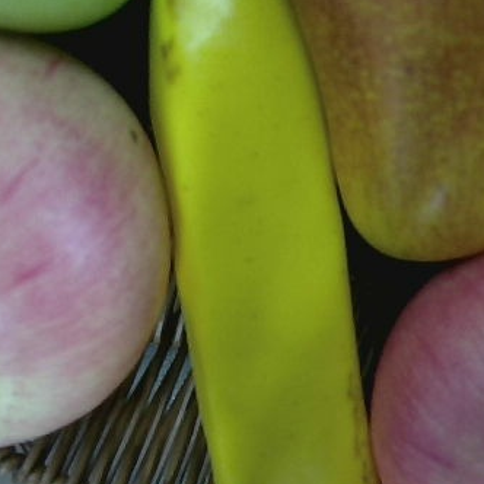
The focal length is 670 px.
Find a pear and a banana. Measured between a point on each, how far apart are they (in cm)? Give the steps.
Pear: pixel (480, 67), depth ≈ 10.2 cm
Banana: pixel (236, 112), depth ≈ 12.1 cm
Difference across the image ≈ 3.8 cm
Depth difference = 12.1 − 10.2 = 1.9 cm
Distance = √(difference across the image² + depth difference²) = √(3.8² + 1.9²) = 4.2 cm
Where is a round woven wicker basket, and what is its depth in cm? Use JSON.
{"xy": [130, 462], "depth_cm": 18.1}
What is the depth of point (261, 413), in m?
0.138
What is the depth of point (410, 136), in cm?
11.2
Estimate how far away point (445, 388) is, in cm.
11.9
